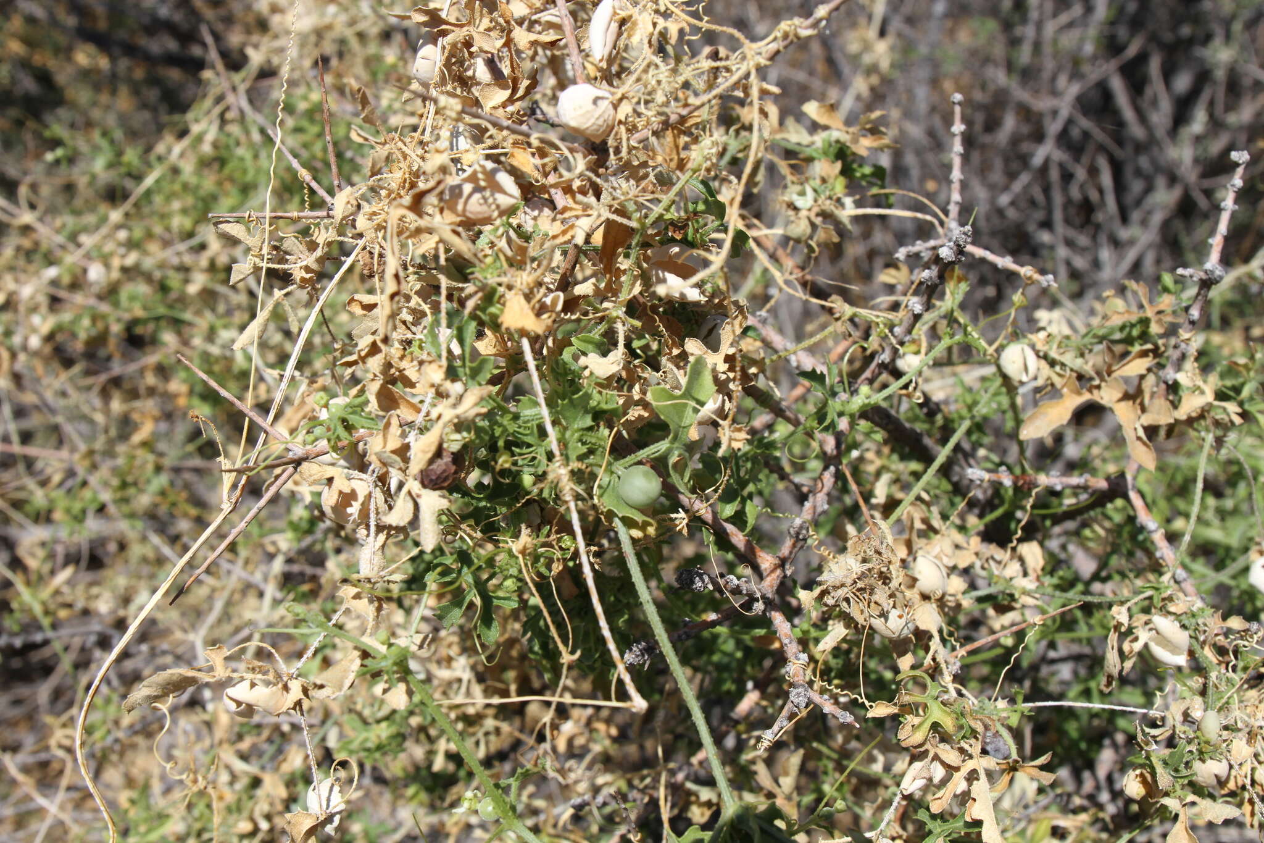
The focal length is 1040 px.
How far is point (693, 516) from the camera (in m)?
0.429
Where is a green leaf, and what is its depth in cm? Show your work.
Pixel: (684, 399)
Endpoints: (671, 440), (705, 359)
Size in pixels = √((705 - 671)² + (440 - 359)²) = 88 px
True size ≈ 3.2 cm
Distance = focal length · true size / size in pixels = 1040 · 3.2 / 88 = 37.8 cm
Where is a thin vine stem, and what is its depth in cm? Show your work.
Pixel: (677, 670)
Endpoints: (617, 521), (733, 809)
Size in pixels = √((733 - 617)² + (809 - 521)²) = 310 px
True size ≈ 11.5 cm
Distance = focal length · true size / size in pixels = 1040 · 11.5 / 310 = 38.6 cm
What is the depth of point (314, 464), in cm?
41.8
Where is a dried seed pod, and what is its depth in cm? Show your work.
Pixel: (482, 195)
Endpoints: (444, 207), (517, 184)
Size in pixels = √((517 - 444)² + (207 - 184)²) = 77 px
True size ≈ 2.8 cm
Distance = focal length · true size / size in pixels = 1040 · 2.8 / 77 = 37.8 cm
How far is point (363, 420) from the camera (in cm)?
40.1
